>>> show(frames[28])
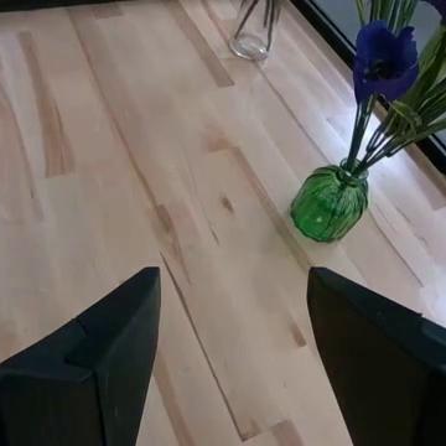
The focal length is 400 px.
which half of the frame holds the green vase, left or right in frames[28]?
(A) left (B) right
B
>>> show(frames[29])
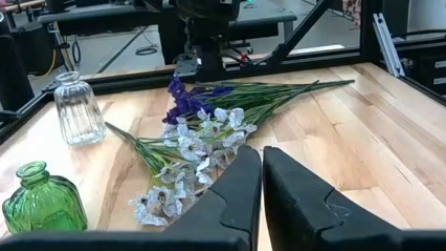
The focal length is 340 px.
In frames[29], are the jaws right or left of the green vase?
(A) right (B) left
A
